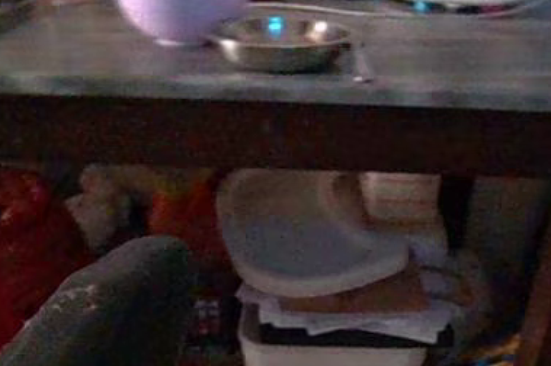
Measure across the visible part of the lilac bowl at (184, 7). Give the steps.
Actual size ~ 12.0 cm
Edge pixels: (118, 7), (244, 7)
Size in pixels = 244 - 118 = 126 px
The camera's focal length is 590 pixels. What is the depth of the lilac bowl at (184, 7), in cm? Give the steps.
Depth = focal length * actual size / size in pixels = 590 * 12.0 / 126 = 56.2 cm
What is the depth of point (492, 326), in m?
1.123
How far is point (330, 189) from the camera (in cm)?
117.1
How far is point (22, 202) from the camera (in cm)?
79.8
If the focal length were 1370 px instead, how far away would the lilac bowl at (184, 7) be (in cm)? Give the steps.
Depth = focal length * actual size / size in pixels = 1370 * 12.0 / 126 = 130.5 cm
